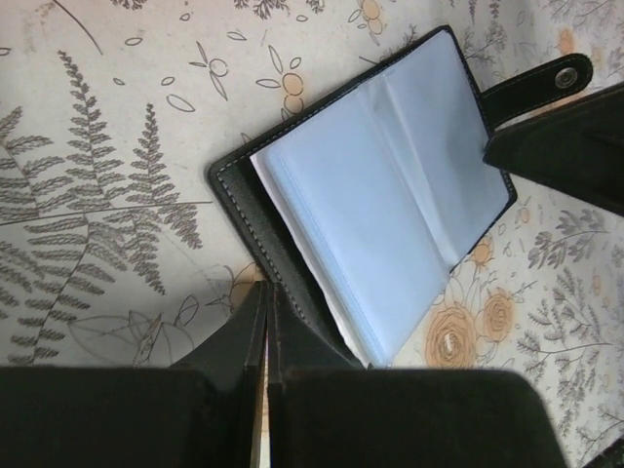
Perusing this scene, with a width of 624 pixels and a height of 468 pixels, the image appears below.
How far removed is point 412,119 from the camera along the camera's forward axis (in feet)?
0.617

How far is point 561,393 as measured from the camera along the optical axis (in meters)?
0.274

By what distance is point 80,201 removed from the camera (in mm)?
118

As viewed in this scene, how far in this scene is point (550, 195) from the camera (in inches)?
10.90

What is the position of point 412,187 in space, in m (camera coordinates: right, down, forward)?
(0.043, -0.020, 0.186)

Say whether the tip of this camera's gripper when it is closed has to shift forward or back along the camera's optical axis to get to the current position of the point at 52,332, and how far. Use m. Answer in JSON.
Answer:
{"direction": "back", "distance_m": 0.036}

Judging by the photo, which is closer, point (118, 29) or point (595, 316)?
point (118, 29)

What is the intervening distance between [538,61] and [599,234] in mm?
130

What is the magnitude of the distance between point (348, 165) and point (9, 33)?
0.115m

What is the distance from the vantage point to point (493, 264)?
23.7 cm

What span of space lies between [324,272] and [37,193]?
95 millimetres

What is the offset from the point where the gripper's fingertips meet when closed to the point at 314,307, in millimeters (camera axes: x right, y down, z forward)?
(16, 8, 12)

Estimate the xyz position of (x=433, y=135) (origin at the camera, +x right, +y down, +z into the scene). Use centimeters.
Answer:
(5.5, -4.5, 19.7)

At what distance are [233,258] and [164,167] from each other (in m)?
0.039

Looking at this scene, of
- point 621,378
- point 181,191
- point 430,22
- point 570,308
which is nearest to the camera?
point 181,191

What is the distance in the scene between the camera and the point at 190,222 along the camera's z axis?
0.138m

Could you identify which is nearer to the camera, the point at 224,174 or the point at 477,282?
the point at 224,174

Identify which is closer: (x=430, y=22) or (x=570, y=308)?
(x=430, y=22)

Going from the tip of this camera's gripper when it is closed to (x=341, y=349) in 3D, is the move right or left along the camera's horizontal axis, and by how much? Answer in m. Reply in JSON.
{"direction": "right", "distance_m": 0.027}

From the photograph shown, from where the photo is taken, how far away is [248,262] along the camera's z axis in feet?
0.490

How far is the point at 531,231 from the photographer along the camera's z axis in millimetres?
262

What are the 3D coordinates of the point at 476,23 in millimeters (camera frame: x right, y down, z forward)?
(90, -116, 239)

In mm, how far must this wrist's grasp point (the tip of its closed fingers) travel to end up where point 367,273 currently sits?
40

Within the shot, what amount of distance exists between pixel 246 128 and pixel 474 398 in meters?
0.134

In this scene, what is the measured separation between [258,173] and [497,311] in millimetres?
166

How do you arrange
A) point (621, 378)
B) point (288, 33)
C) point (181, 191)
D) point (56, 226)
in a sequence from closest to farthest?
point (56, 226) < point (181, 191) < point (288, 33) < point (621, 378)

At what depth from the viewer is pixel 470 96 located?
0.217 m
